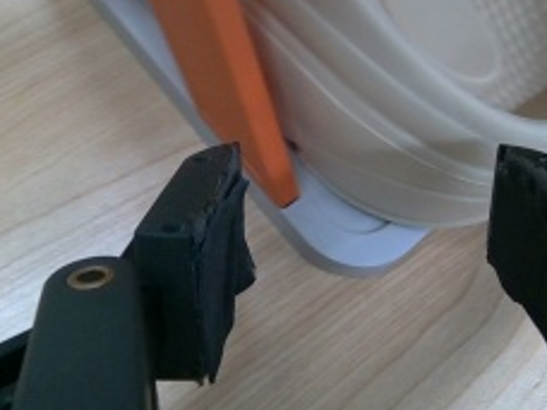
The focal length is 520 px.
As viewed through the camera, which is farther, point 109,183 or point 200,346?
point 109,183

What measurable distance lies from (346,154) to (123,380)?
0.082m

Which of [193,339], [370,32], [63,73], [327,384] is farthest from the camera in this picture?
[63,73]

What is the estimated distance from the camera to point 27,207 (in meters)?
0.146

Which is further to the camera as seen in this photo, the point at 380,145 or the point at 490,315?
the point at 490,315

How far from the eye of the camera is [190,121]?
15.7cm

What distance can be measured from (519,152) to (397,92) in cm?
2.7

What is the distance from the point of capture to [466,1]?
0.135 metres

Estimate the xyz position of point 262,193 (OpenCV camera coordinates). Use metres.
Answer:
(-0.003, -0.003, 0.144)

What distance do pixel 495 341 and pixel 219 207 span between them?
0.104m

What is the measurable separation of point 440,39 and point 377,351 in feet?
0.282

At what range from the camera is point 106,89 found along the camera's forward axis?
0.526 feet

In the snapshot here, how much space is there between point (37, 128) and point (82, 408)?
0.119 metres

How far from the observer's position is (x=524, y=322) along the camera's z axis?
0.498ft

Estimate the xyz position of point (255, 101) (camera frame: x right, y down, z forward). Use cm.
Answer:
(-0.4, -2.4, 11.9)

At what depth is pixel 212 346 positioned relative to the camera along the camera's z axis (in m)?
0.084

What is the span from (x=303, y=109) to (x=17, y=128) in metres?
0.084

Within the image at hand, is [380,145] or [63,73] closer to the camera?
[380,145]

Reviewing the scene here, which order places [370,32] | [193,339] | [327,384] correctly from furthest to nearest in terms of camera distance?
[327,384], [370,32], [193,339]

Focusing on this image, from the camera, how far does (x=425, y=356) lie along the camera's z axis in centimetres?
14.5

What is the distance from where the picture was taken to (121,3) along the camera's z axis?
15.6 centimetres

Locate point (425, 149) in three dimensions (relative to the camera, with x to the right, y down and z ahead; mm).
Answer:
(33, -12, 110)

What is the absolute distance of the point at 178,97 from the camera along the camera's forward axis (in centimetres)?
15.3
